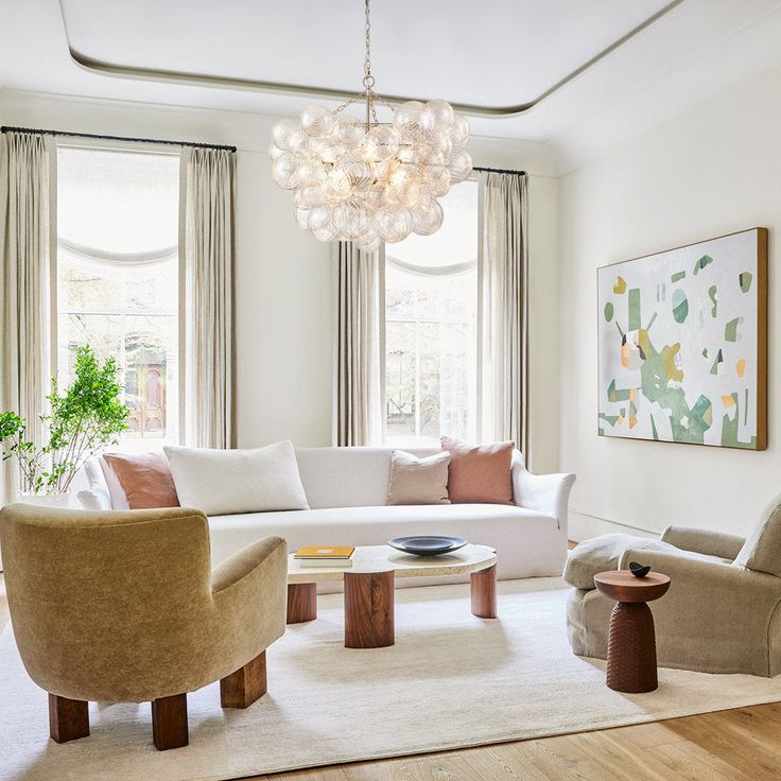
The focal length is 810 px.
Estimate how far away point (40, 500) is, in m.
4.62
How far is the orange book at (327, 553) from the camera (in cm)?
378.3
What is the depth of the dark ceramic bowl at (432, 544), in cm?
385.4
